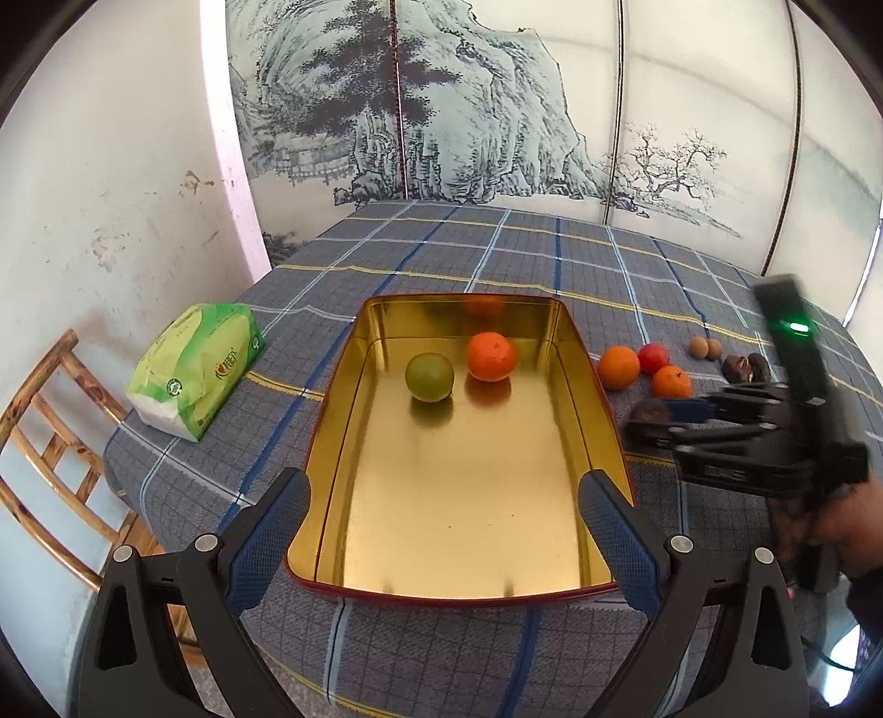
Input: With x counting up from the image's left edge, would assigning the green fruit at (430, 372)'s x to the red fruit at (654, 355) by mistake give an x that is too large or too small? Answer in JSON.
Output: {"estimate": "too small"}
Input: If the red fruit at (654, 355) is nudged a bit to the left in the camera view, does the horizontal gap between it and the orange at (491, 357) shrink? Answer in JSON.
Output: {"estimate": "yes"}
